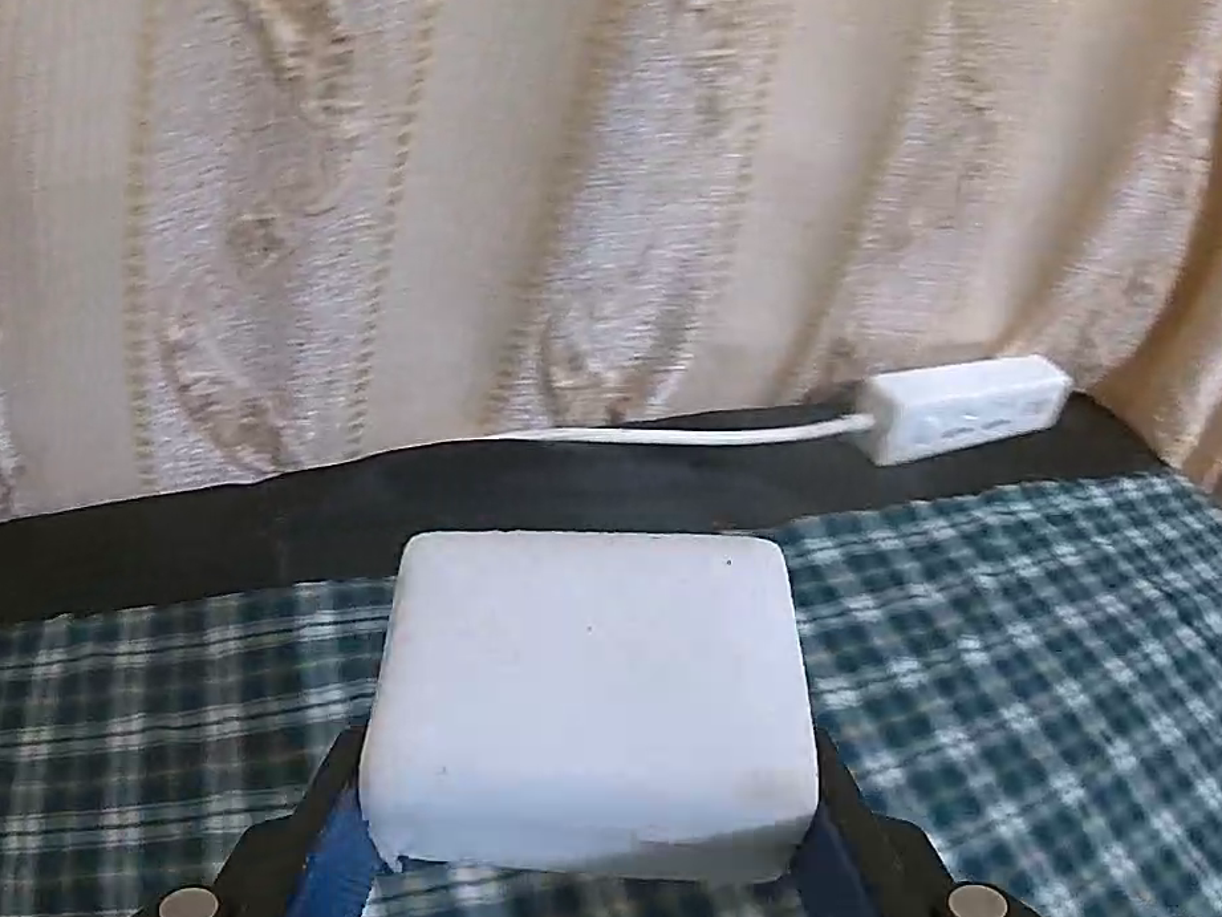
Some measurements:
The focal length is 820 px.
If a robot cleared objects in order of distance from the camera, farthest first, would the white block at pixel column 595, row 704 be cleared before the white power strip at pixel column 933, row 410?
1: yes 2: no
2: no
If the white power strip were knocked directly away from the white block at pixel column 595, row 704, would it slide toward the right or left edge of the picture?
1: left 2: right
2: right
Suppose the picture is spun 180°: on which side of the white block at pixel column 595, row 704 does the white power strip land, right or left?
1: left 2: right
1: left
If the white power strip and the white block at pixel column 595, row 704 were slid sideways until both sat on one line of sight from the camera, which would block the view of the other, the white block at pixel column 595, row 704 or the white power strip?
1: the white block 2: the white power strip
1: the white block
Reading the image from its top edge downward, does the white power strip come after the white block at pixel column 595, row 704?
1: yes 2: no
2: no
